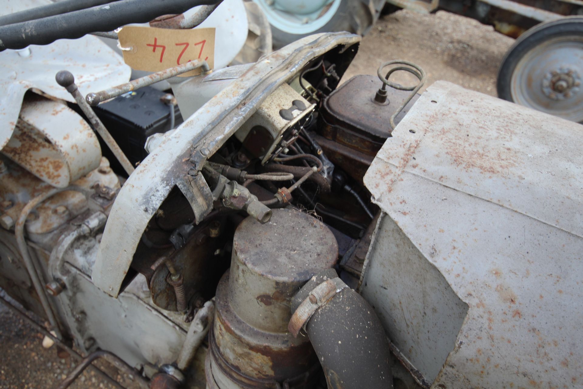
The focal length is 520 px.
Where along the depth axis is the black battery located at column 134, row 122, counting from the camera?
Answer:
Around 0.935 meters.
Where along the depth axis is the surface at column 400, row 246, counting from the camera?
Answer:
Around 0.584 meters.
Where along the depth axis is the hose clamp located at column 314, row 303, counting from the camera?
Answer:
Around 0.580 meters.
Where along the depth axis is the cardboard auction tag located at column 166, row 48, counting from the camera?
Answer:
Around 0.730 meters.
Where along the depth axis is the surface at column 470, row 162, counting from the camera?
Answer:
Around 0.607 meters.
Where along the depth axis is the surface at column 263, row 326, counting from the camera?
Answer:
Around 0.640 meters.
